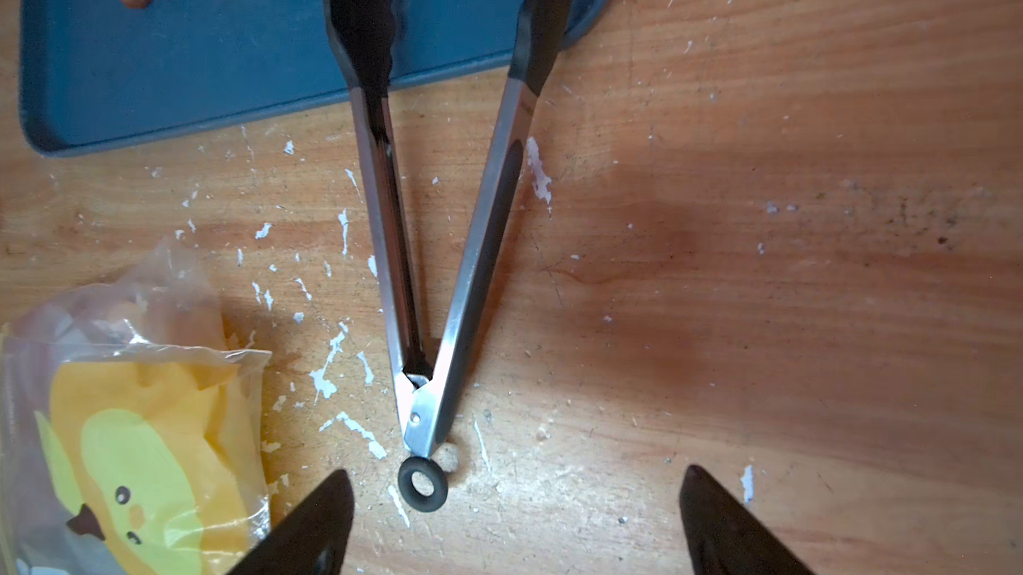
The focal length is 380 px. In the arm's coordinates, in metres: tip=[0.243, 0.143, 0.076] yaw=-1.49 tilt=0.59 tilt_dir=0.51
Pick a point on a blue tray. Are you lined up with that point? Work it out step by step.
Blue tray: pixel (207, 61)
Going straight down, the gripper lands at: (563, 412)
Error right in the picture ≈ -0.202 m
Error up in the picture ≈ 0.170 m
Picture right, in the arm's axes = (cos(yaw), sin(yaw)) = (cos(-1.49), sin(-1.49)) = (0.081, -0.997)
Picture up, in the arm's axes = (-sin(yaw), cos(yaw)) = (0.997, 0.081)
Move = error right * picture right + error up * picture up = -0.202 * (0.081, -0.997) + 0.170 * (0.997, 0.081) = (0.153, 0.215) m
Target = tip + move = (0.243, 0.143) + (0.153, 0.215) = (0.396, 0.358) m
Length of the move = sqrt(0.153^2 + 0.215^2) = 0.264 m
Lined up (within 0.02 m)? 0.264 >= 0.02, so no
